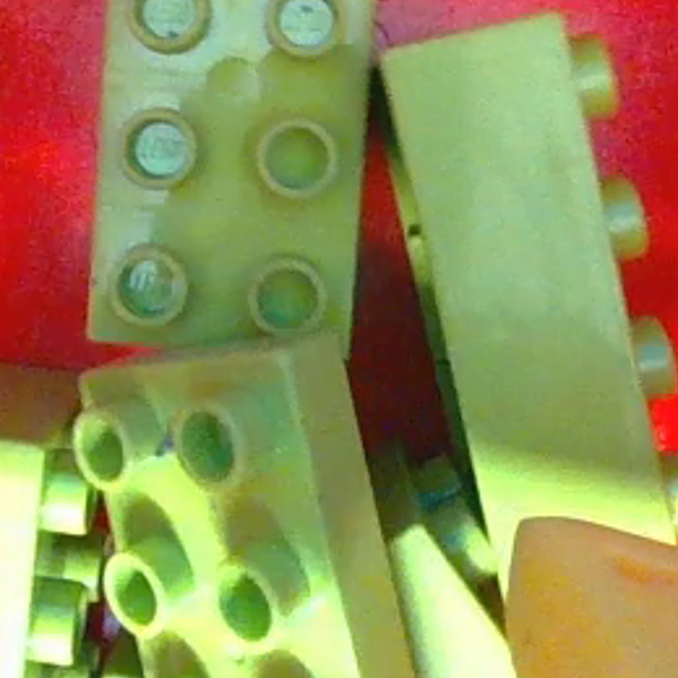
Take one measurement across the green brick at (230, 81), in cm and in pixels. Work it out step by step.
True span ≈ 3.0 cm
Edge pixels: (106, 74), (367, 90)
Span in pixels = √((367 − 106)² + (90 − 74)²) = 261 px
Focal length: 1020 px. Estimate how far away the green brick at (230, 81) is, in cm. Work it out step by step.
Distance from the camera = focal length × true span / span in pixels = 1020 × 3.0 / 261 = 11.7 cm
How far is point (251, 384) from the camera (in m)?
0.102
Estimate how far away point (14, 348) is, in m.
0.142
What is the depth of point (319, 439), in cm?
10.2
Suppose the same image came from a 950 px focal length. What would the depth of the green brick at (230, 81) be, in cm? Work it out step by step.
Distance from the camera = focal length × true span / span in pixels = 950 × 3.0 / 261 = 10.9 cm
